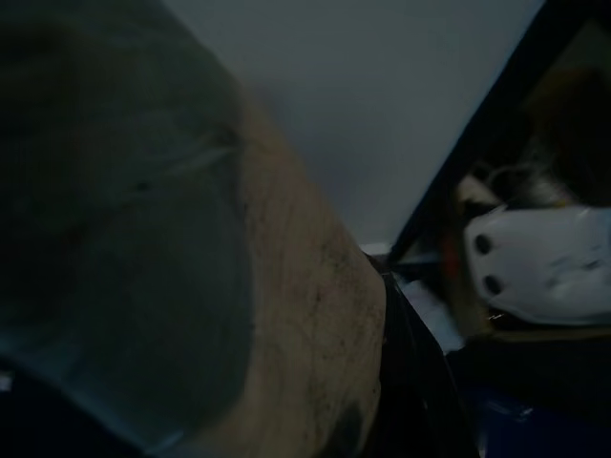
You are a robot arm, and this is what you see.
Of the spot at pixel (x=460, y=89) and the spot at pixel (x=400, y=237), which sits deeper in the scene?
A: the spot at pixel (x=400, y=237)
B: the spot at pixel (x=460, y=89)
Answer: A
Is the spot at pixel (x=389, y=171) or is the spot at pixel (x=482, y=263) the farther one from the camera?
A: the spot at pixel (x=389, y=171)
B: the spot at pixel (x=482, y=263)
Answer: B
Estimate the distance between the camera and the spot at pixel (x=326, y=393).
A: 0.02 meters
B: 0.01 meters
C: 0.06 meters
D: 0.03 meters
Answer: C
